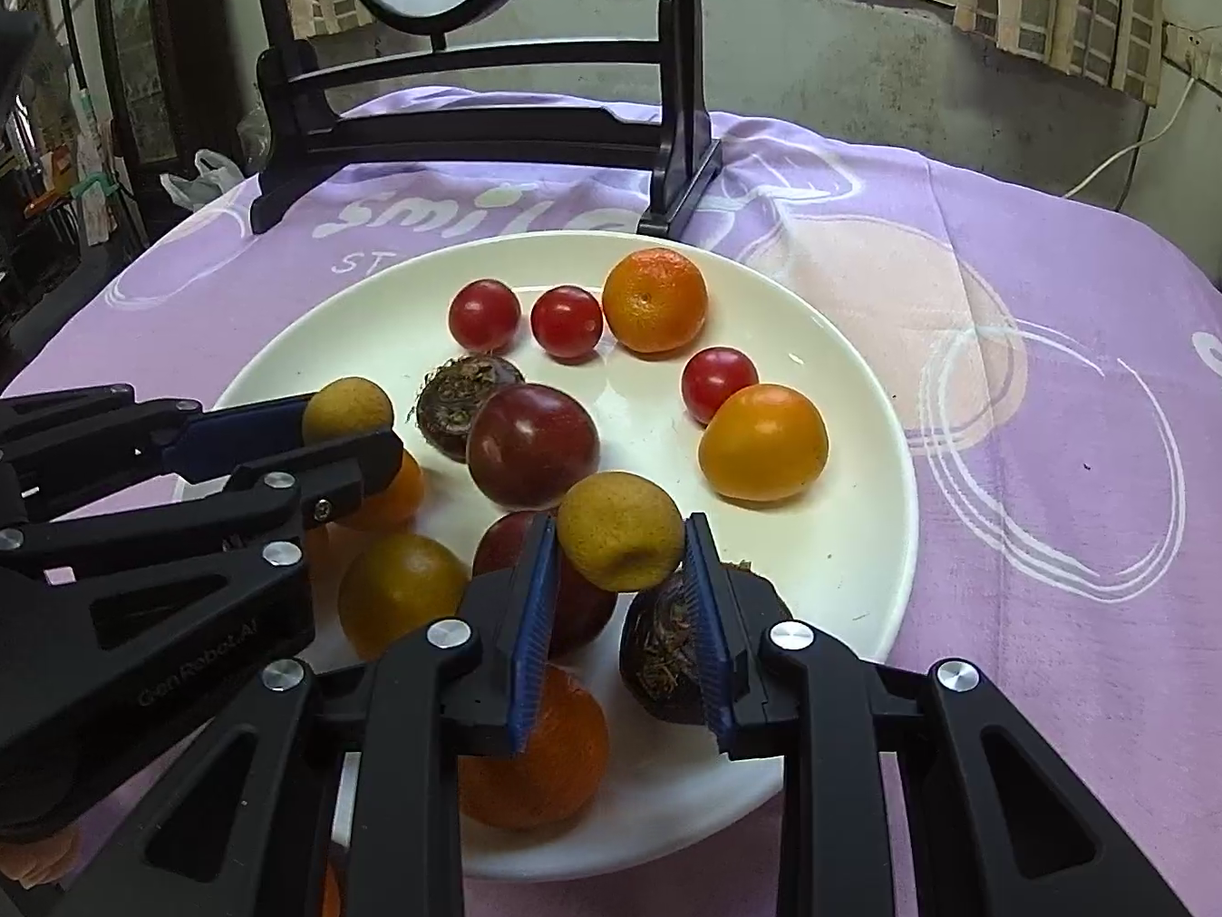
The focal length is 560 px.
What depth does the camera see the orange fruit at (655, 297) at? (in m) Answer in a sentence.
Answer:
The orange fruit at (655, 297) is at a depth of 0.219 m.
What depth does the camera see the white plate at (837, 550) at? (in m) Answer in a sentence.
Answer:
The white plate at (837, 550) is at a depth of 0.158 m.
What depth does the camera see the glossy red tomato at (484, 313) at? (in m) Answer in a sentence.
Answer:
The glossy red tomato at (484, 313) is at a depth of 0.228 m.
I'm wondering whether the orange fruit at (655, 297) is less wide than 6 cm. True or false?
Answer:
true
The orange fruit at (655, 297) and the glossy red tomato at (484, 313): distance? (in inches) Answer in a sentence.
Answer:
The direct distance between the orange fruit at (655, 297) and the glossy red tomato at (484, 313) works out to 2.8 in.
